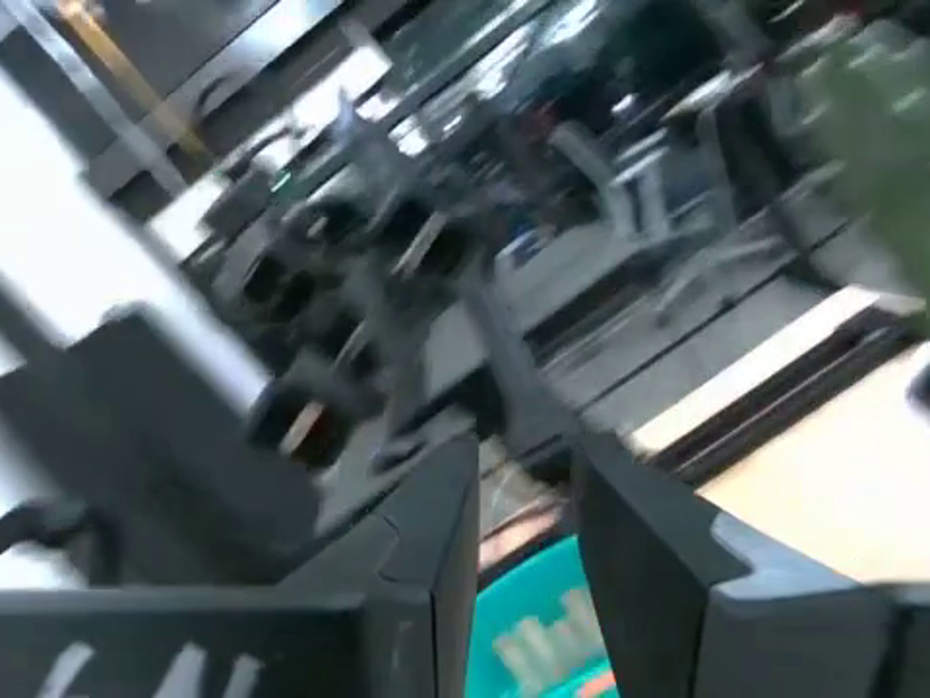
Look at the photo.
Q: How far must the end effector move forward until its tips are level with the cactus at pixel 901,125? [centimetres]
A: Looks like 21.0 cm.
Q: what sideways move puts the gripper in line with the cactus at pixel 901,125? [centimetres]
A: Close to 18.7 cm to the right.
